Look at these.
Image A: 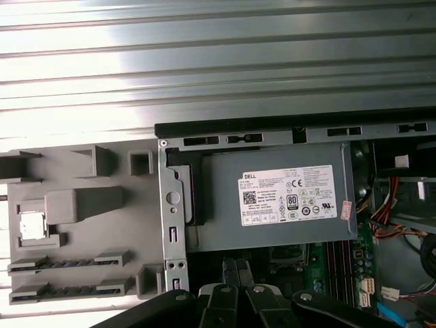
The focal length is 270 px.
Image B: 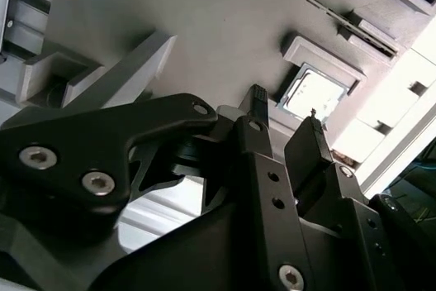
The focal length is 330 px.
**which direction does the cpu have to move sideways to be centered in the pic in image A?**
right

